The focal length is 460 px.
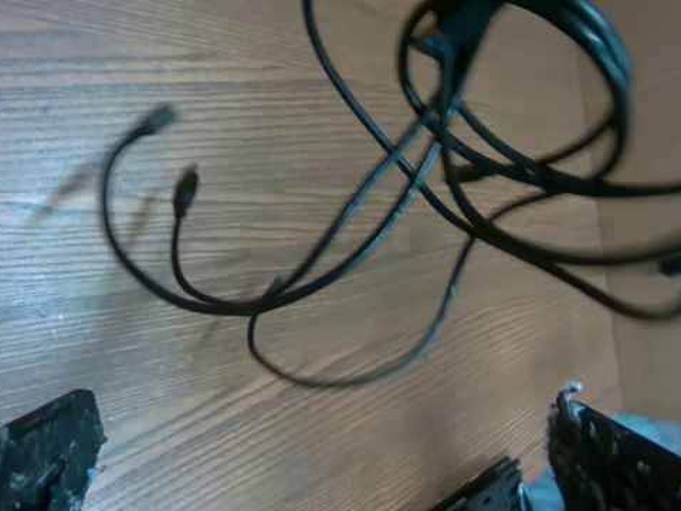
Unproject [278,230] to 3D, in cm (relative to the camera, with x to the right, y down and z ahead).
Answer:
(-5.7, -2.3, 42.6)

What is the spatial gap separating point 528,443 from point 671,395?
0.357 meters

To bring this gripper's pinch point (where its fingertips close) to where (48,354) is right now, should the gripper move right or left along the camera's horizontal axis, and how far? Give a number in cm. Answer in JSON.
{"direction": "left", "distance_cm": 19.3}

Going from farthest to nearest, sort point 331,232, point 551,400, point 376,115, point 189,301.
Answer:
1. point 551,400
2. point 376,115
3. point 331,232
4. point 189,301

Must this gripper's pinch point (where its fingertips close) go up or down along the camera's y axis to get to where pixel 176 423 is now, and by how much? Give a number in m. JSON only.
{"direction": "down", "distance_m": 0.096}

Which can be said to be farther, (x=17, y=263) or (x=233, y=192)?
(x=233, y=192)

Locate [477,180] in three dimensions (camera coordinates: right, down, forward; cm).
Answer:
(18.7, -10.2, 63.6)

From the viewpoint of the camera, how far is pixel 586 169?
2.831ft

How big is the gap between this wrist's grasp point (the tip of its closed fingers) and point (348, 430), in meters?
0.389

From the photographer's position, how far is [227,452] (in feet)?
1.237

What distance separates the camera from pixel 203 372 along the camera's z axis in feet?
1.213

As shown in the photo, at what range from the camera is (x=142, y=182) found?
1.153 ft

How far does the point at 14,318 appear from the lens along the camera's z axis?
29.3 cm

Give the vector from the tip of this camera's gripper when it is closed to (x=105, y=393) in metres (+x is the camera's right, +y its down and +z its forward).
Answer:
(-0.165, 0.065, 0.228)

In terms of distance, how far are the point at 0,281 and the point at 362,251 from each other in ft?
1.033

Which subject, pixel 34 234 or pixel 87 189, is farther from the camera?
pixel 87 189

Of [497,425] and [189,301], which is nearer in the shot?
[189,301]

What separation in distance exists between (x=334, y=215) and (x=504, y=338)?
334 mm

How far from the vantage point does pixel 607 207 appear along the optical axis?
34.48 inches

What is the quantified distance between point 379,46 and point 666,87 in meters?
0.574

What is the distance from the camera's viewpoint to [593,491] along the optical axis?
3.25 inches

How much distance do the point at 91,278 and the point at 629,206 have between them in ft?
2.901

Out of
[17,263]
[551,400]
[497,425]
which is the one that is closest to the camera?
[17,263]

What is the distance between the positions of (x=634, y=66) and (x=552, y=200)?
306 millimetres

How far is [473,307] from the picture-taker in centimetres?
60.5

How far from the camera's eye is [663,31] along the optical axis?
31.07 inches

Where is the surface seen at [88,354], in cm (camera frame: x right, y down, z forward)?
(-17.7, 6.9, 31.8)
